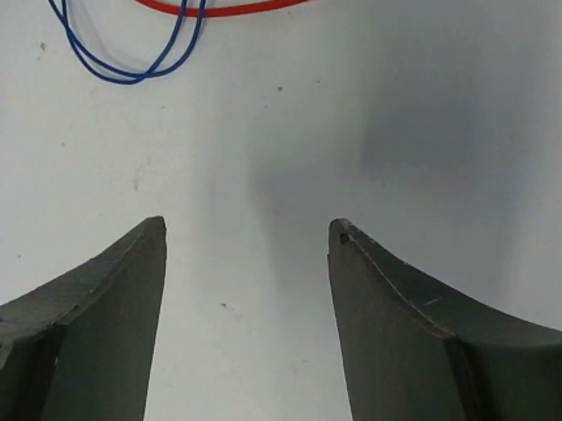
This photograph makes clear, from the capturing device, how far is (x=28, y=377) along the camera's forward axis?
0.059m

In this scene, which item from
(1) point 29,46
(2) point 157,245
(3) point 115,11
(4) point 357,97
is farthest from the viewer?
(1) point 29,46

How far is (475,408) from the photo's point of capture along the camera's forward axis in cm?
5.8

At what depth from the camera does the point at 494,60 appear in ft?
0.468

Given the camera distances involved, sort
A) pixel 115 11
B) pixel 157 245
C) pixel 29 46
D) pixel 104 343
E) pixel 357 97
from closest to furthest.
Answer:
1. pixel 104 343
2. pixel 157 245
3. pixel 357 97
4. pixel 115 11
5. pixel 29 46

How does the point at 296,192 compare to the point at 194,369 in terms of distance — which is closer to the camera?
the point at 296,192

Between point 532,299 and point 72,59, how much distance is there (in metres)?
0.201

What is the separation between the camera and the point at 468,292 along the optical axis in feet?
0.524

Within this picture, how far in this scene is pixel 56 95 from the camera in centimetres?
22.7

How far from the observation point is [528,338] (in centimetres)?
6.9

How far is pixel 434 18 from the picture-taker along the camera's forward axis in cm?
14.7

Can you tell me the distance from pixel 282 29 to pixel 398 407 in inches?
5.00

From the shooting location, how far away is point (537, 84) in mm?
139

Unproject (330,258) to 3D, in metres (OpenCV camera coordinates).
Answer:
(0.014, 0.014, 0.150)

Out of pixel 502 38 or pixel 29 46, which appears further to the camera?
pixel 29 46

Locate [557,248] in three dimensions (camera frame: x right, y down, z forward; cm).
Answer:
(7.6, 1.0, 14.6)

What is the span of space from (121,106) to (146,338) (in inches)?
4.70

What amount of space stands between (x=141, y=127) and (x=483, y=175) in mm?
132

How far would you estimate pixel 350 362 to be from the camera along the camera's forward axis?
124 mm

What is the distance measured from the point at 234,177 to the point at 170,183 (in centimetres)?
3.1

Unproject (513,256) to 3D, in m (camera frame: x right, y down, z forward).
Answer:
(0.067, 0.013, 0.152)

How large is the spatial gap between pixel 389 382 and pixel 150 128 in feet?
0.491

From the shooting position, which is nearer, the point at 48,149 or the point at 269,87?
the point at 269,87
